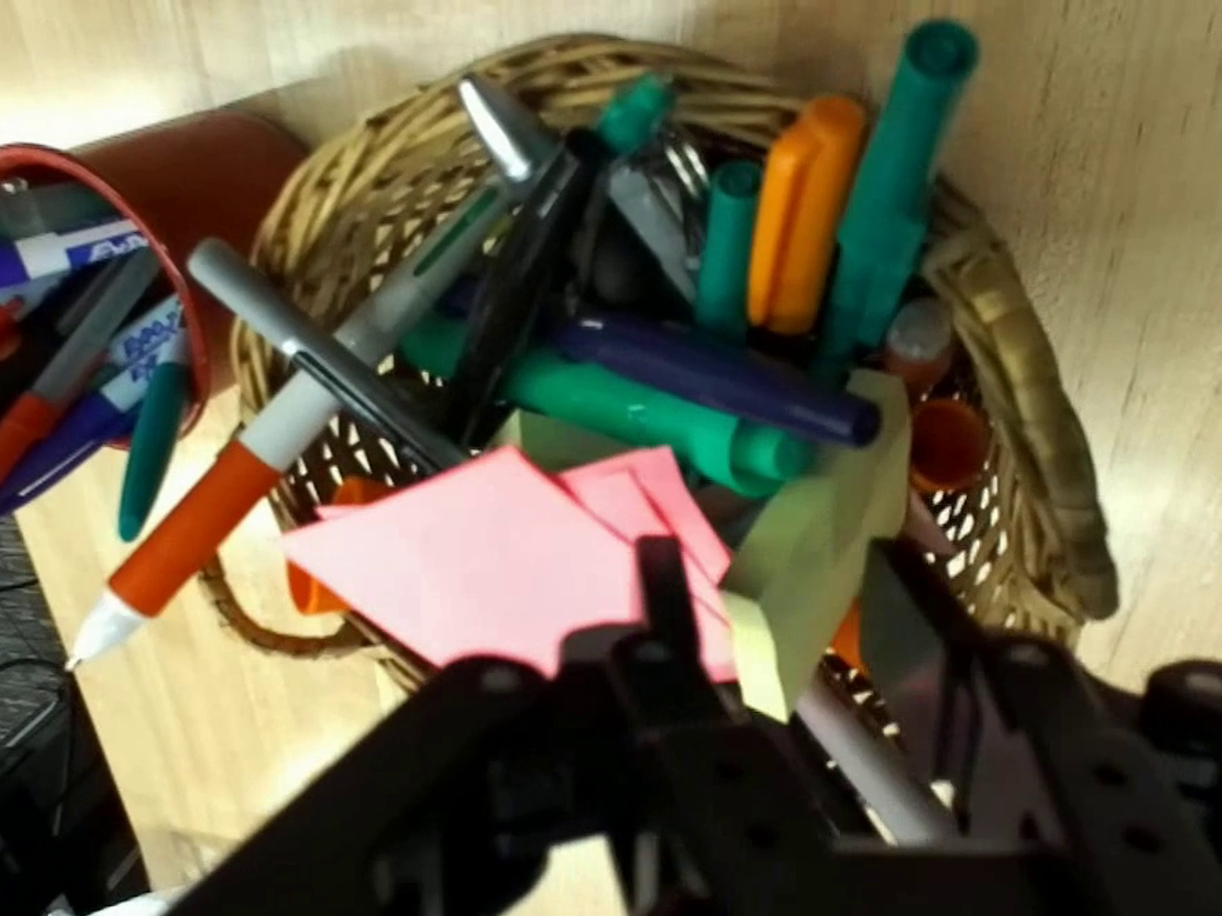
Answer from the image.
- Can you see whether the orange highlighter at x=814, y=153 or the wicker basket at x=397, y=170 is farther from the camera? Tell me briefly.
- I'd go with the wicker basket.
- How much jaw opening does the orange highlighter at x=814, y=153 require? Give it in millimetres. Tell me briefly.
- Approximately 12 millimetres.
